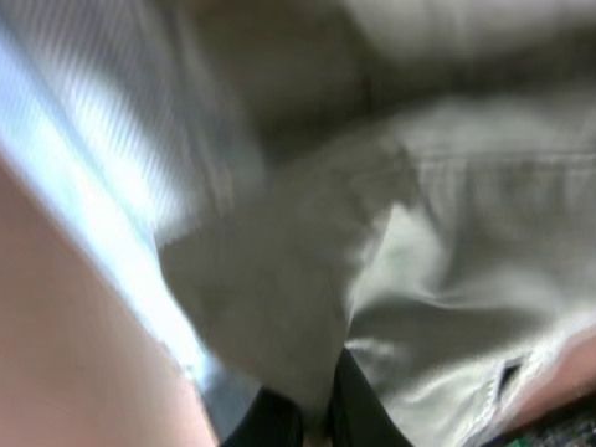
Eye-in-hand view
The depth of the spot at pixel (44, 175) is 104mm.
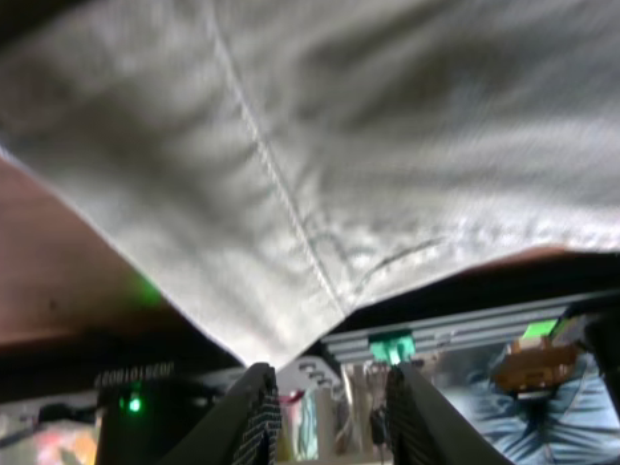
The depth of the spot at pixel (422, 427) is 65mm.
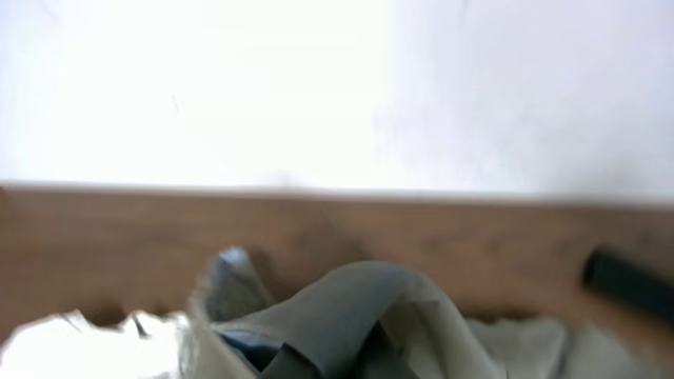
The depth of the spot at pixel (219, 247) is 496mm.
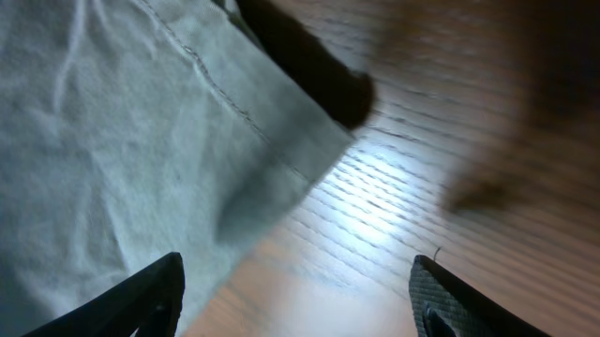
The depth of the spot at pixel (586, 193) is 83mm.
